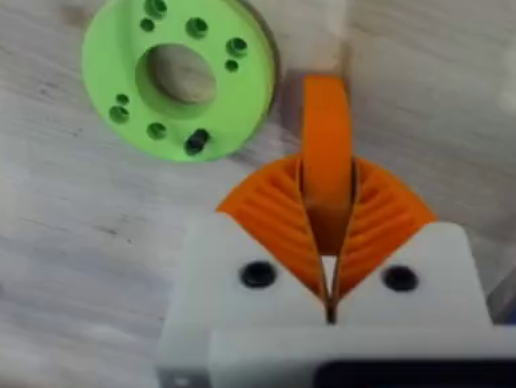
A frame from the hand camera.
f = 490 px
**Question:** What's the green disc's width? In cm, please.
**Answer:** The estimated width of the green disc is 8.4 centimeters.

